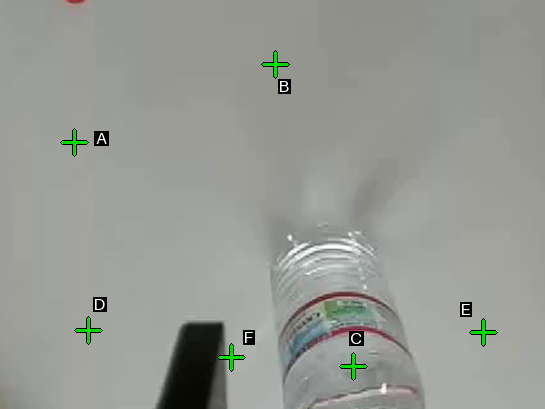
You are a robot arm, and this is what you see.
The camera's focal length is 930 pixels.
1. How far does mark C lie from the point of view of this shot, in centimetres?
40.4 cm
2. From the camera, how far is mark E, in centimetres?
56.7 cm
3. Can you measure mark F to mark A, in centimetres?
16.2 cm
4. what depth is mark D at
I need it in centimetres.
56.0 cm
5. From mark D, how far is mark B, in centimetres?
19.7 cm
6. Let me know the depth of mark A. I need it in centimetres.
51.6 cm
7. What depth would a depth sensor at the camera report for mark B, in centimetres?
50.3 cm
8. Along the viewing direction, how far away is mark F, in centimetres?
57.0 cm
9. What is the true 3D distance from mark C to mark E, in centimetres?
18.8 cm
